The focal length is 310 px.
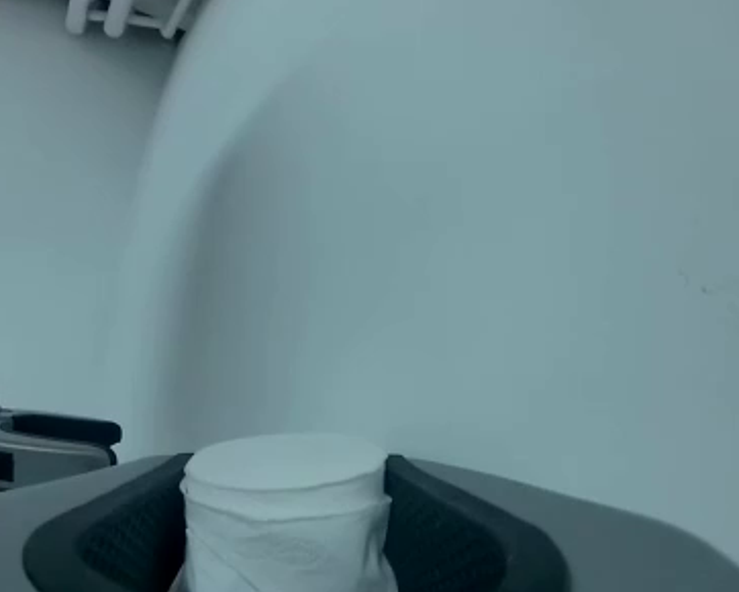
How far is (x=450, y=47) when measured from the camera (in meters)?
0.12

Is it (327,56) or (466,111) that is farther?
(327,56)

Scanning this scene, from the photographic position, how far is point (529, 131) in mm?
96

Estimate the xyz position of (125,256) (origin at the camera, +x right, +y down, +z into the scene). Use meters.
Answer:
(-0.739, -0.133, 0.750)

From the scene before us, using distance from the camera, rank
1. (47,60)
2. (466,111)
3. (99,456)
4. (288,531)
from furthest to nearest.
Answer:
(47,60) → (99,456) → (466,111) → (288,531)

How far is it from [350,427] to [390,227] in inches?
3.33

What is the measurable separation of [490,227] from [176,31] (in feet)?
5.91

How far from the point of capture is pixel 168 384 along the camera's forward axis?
0.931ft

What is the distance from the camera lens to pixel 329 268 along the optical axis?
0.484ft

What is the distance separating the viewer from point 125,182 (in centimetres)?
84.8

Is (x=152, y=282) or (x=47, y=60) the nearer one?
(x=152, y=282)

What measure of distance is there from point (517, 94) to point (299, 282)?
0.417 feet

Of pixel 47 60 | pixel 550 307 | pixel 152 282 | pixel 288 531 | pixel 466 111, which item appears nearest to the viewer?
pixel 288 531

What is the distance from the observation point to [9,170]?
52.4cm

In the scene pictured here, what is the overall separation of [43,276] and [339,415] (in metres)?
1.08

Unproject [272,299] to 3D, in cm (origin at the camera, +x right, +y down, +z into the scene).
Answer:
(-5.7, 0.2, 17.5)

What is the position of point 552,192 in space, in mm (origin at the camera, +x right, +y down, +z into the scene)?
(56, -30, 90)

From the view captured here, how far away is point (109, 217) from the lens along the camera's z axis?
79.0 cm

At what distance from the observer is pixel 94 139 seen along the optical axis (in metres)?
0.77

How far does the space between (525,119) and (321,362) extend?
0.412 feet

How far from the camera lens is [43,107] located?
2.005 ft

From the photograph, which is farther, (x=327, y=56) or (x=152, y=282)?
(x=152, y=282)

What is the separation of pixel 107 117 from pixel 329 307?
1.35m
